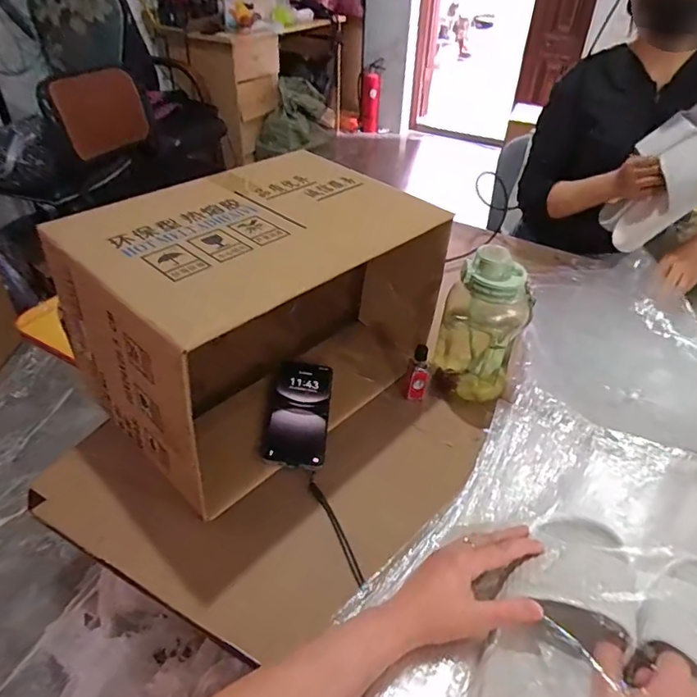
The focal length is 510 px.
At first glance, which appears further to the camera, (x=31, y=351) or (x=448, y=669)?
(x=31, y=351)

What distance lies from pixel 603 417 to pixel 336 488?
368 mm

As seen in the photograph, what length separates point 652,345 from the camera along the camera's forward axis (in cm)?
79.3

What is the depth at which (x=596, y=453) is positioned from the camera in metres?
0.587

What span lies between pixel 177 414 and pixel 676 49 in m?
1.106

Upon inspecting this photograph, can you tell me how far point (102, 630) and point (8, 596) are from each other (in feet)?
0.985

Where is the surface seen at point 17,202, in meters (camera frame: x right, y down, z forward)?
(-1.245, -0.548, 1.921)

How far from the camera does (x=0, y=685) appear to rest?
1.045 m

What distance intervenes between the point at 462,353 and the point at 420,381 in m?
0.106

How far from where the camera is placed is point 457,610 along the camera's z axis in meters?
0.450

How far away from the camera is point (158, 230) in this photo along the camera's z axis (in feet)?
1.787

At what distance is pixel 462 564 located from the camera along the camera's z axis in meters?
0.461

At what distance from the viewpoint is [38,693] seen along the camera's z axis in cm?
100.6

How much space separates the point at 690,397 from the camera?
73.0cm

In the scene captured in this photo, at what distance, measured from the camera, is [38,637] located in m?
1.055

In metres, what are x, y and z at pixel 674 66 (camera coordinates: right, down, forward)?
(0.618, -0.535, 0.967)

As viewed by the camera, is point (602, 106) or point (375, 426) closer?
point (375, 426)

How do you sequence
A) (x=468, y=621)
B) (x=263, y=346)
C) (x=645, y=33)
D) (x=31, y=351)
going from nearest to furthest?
(x=468, y=621) → (x=263, y=346) → (x=645, y=33) → (x=31, y=351)

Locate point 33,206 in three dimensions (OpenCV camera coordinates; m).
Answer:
(-1.252, -0.565, 2.027)

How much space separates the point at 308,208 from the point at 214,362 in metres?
0.214

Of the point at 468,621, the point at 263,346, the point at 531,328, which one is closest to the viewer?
the point at 468,621

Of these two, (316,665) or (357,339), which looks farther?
(357,339)

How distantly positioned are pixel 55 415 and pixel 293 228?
136.2 centimetres
